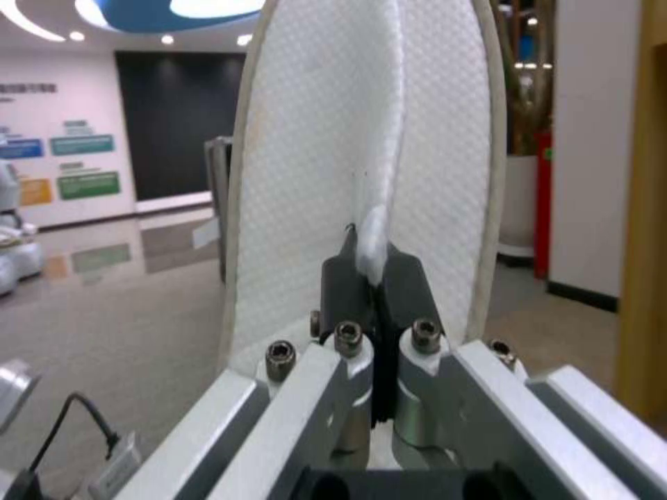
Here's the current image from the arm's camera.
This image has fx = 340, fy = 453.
[request] So how far away from us is the spot at (651, 291) in this picture? (in meters) Roughly is fine.
[reply] 0.7 metres
[request] How far back from the lens is the spot at (537, 96)? (in meters) Roughly is fine.
[reply] 1.8 metres
[request] The spot at (588, 150) is how far from the camera? (in meters) Roughly is fine.
[reply] 1.4 metres
[request] The spot at (539, 116) is how far from the camera? (in meters) Roughly is fine.
[reply] 1.8 metres
